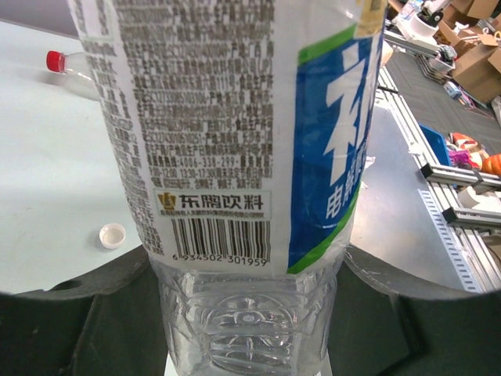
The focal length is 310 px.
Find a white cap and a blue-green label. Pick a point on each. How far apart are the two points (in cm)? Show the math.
White cap: pixel (113, 234), depth ≈ 40.3 cm
Blue-green label: pixel (235, 149), depth ≈ 6.2 cm
Gap across the image ≈ 19.3 cm
Depth gap = 40.3 - 6.2 = 34.1 cm
Straight-line distance = √(gap across the image² + depth gap²) = √(19.3² + 34.1²) = 39.2 cm
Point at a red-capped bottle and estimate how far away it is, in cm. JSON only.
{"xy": [66, 66], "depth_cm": 50.8}
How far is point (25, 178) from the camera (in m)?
0.41
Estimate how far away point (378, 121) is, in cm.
79.0
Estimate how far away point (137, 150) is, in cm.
6.4
